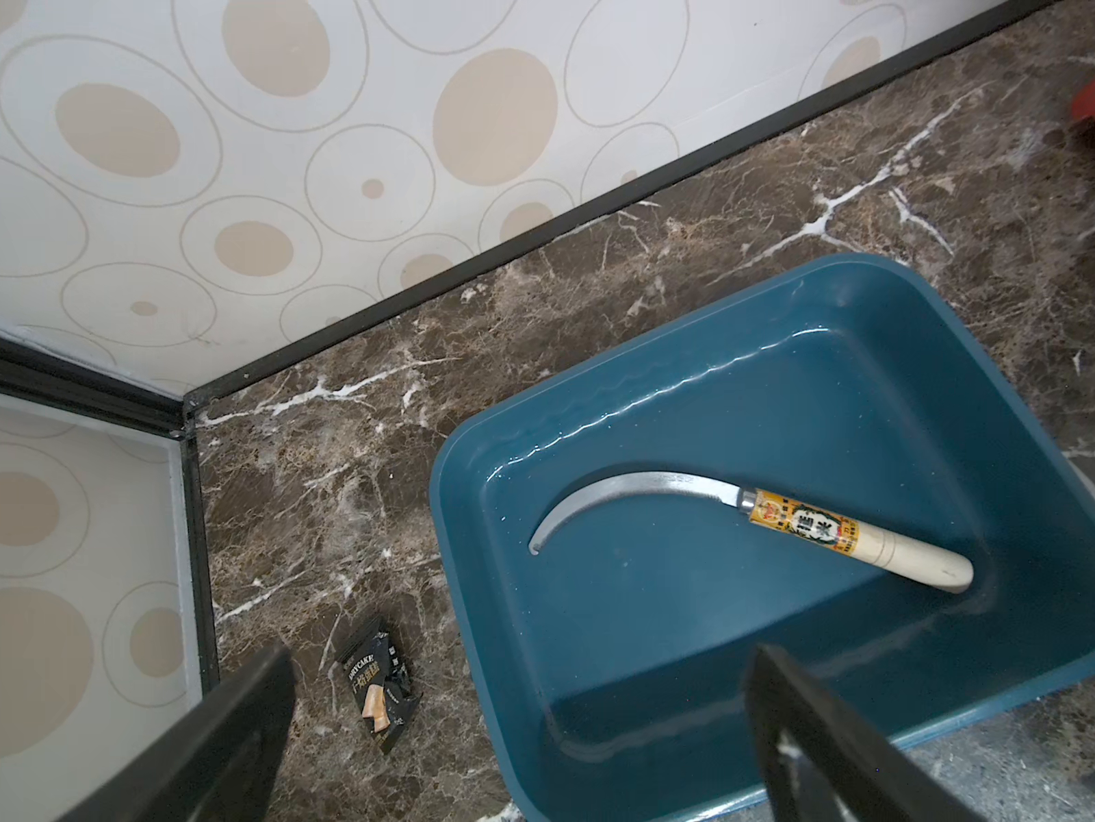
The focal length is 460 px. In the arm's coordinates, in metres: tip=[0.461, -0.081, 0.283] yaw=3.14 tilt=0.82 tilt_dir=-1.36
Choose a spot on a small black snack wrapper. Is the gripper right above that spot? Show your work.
Small black snack wrapper: pixel (369, 657)
Where the gripper would land: (600, 602)
Offset right in the image ≈ -0.173 m
Offset up in the image ≈ -0.036 m
Image right, in the arm's axes = (cos(yaw), sin(yaw)) = (cos(3.14), sin(3.14)) = (-1.000, 0.002)
Image up, in the arm's axes = (-sin(yaw), cos(yaw)) = (-0.002, -1.000)
Move = offset right × image right + offset up × image up = -0.173 × (-1.000, 0.002) + (-0.036) × (-0.002, -1.000) = (0.173, 0.036) m
Goal = tip + move = (0.461, -0.081) + (0.173, 0.036) = (0.634, -0.045) m
Length of the move = √(0.173² + 0.036²) = 0.177 m
Lined up (within 0.02 m)? 0.177 ≥ 0.02, so no
